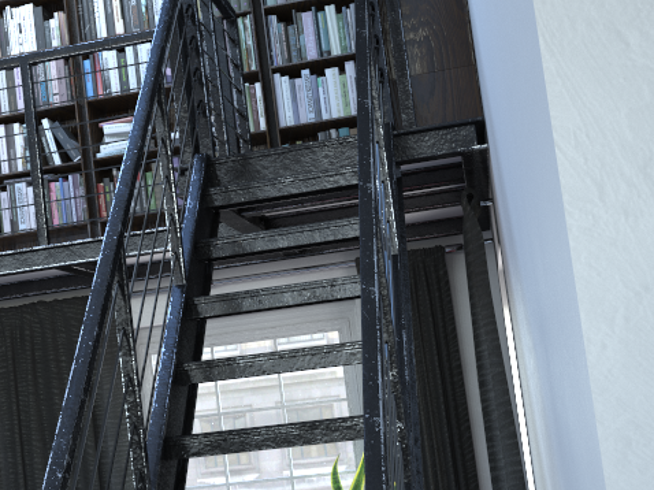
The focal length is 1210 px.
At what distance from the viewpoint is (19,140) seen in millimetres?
5756

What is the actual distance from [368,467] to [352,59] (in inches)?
153

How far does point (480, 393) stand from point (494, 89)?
5.82 ft

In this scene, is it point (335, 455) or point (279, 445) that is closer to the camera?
point (279, 445)

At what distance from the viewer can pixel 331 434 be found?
2.74 m

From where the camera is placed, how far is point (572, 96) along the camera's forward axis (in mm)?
1078

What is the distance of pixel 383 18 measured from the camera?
3.79m

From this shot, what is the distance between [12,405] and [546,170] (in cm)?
494

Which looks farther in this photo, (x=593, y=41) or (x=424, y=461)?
(x=424, y=461)

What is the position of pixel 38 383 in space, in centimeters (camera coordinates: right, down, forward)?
(-141, 68, 581)

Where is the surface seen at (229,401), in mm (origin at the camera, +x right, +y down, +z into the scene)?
(-479, 768, 5908)

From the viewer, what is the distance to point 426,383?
5.52 metres

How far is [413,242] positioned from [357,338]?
1.76ft

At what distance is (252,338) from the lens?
5.89 meters

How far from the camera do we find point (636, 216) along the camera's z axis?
3.48 ft

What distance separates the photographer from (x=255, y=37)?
5629 millimetres

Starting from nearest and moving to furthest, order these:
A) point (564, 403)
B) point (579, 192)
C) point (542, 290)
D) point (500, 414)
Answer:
point (579, 192) < point (564, 403) < point (542, 290) < point (500, 414)

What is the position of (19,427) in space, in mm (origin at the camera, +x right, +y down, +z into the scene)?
(-1496, 892, 5778)

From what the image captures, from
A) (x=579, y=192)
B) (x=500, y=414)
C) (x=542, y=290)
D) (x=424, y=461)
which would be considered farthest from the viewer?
(x=424, y=461)

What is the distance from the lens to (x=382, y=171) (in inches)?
123

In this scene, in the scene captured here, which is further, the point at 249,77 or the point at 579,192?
the point at 249,77

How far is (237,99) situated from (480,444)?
6.43 feet

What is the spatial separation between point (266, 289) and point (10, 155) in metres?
3.01
